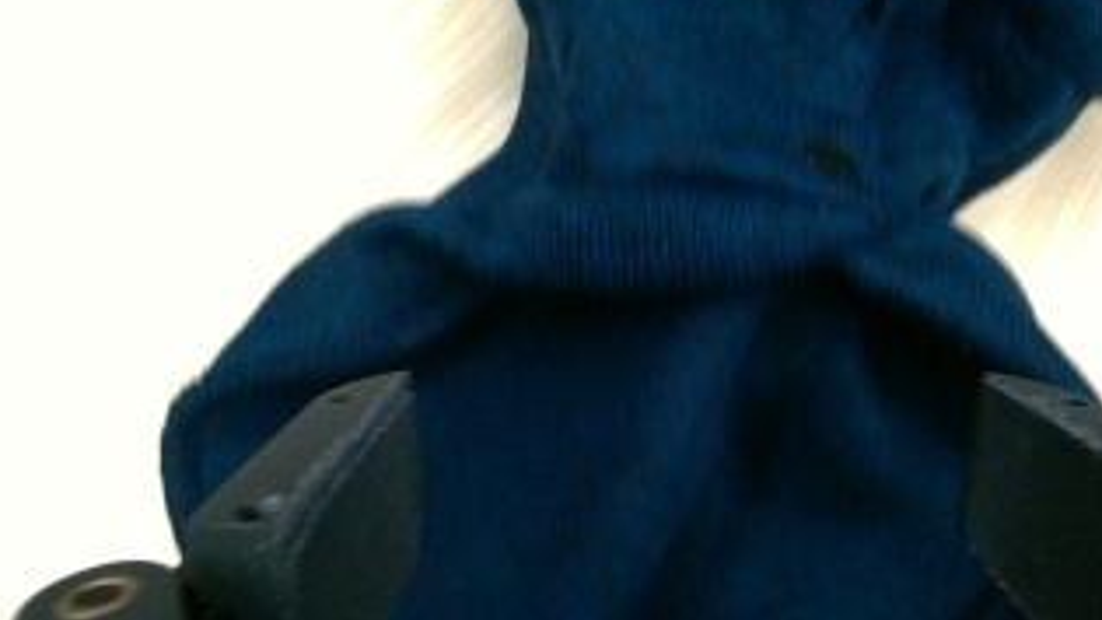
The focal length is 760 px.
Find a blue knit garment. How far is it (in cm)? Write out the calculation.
Location: (690, 310)
Endpoints: (208, 371), (1075, 371)
Span in the image = 1075 − 208 = 867 px
Physical span ≈ 21.4 cm
Distance = focal length × physical span ÷ span in the image = 760 × 21.4 ÷ 867 = 18.8 cm
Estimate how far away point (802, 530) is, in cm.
17.8
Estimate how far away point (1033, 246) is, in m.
0.209
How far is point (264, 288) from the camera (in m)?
0.201
